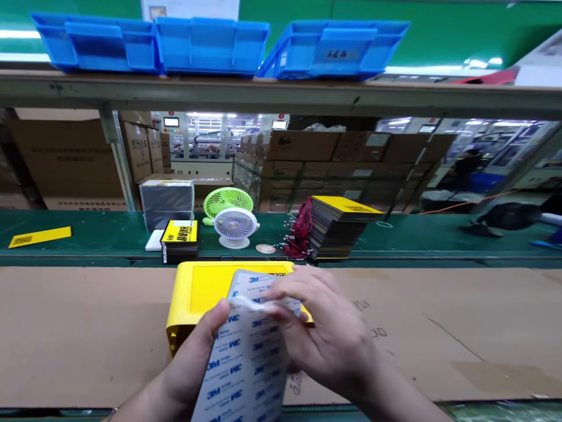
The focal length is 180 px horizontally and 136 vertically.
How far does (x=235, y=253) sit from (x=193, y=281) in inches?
14.20

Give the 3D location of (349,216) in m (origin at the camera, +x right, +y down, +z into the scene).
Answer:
(0.170, 0.019, 0.607)

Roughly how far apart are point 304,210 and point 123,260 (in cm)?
65.9

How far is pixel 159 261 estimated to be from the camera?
20.02 inches

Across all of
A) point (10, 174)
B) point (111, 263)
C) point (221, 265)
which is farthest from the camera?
point (10, 174)

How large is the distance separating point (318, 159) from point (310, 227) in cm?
60.9

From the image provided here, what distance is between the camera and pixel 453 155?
24.496ft

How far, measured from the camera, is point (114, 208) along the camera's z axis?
2.779 ft

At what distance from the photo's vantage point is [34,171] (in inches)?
23.36

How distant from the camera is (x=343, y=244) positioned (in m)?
0.705

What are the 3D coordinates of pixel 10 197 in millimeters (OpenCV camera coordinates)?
(-1493, -101, 581)

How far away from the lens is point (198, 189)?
95.4cm

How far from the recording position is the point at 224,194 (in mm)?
775

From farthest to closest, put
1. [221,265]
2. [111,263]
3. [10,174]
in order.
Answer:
1. [10,174]
2. [111,263]
3. [221,265]

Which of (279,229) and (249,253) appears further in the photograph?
(279,229)

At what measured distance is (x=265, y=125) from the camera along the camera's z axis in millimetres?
3356

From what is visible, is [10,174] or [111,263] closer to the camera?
[111,263]

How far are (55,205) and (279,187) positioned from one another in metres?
1.368

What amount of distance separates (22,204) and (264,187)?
4.814 feet

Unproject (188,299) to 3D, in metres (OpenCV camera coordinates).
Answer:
(-0.133, 0.179, 0.253)

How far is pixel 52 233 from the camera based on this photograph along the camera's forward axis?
0.488 meters

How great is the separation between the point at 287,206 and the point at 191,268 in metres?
0.970
